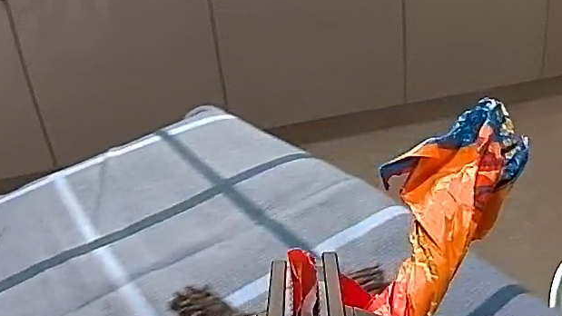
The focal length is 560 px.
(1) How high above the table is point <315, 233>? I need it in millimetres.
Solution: 0
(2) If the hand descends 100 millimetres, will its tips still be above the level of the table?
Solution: yes
